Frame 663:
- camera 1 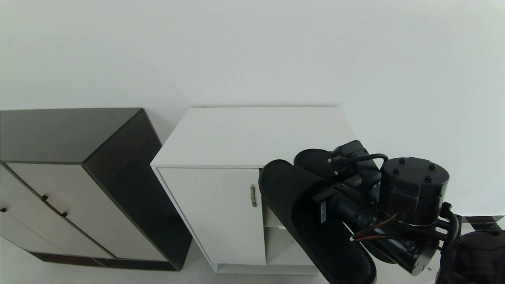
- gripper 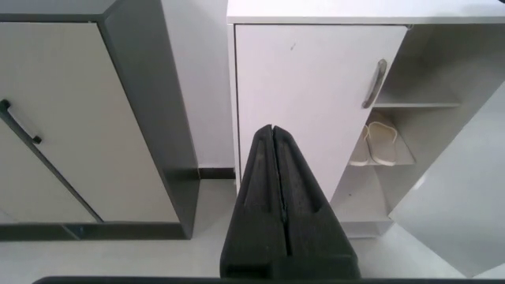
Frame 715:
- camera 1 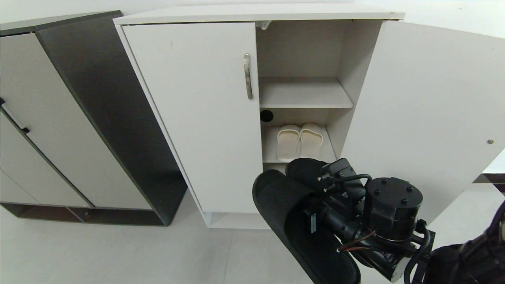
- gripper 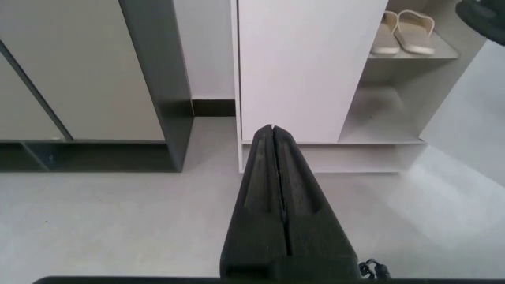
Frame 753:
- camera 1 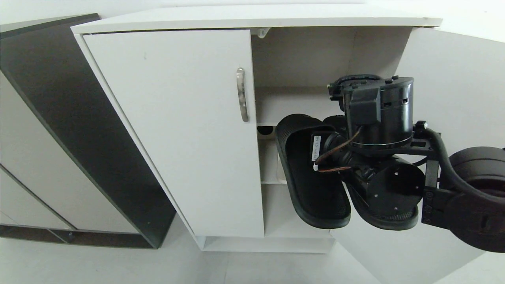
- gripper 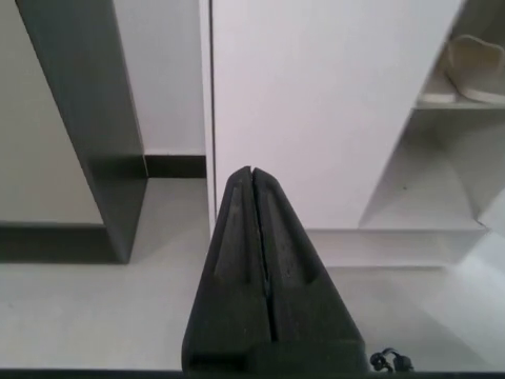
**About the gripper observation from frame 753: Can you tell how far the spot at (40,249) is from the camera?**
The spot at (40,249) is at a depth of 65.6 centimeters.

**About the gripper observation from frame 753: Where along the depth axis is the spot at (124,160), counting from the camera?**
The spot at (124,160) lies at roughly 64.2 centimeters from the camera.

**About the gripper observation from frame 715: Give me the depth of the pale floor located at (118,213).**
Relative to the camera, the pale floor located at (118,213) sits at a depth of 68.6 centimeters.

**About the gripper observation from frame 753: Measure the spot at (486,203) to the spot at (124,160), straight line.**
distance from the spot at (486,203) to the spot at (124,160) is roughly 64.2 centimeters

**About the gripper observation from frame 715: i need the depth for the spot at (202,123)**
Looking through the camera, the spot at (202,123) is about 91.4 centimeters away.

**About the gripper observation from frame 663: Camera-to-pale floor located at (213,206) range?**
The estimated depth of the pale floor located at (213,206) from the camera is 100.1 centimeters.

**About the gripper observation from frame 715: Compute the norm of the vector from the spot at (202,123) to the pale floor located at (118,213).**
distance from the spot at (202,123) to the pale floor located at (118,213) is roughly 38.8 centimeters

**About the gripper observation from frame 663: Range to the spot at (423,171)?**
The scene depth at the spot at (423,171) is 64.3 centimeters.

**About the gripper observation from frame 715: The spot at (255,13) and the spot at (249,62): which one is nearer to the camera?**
Between the spot at (255,13) and the spot at (249,62), the lens is nearest to the spot at (255,13).

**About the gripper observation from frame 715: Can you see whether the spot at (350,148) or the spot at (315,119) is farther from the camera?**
Between the spot at (350,148) and the spot at (315,119), the object deeper in the scene is the spot at (350,148).

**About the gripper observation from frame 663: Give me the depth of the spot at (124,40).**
Seen from the camera, the spot at (124,40) lies at a depth of 41.2 centimeters.

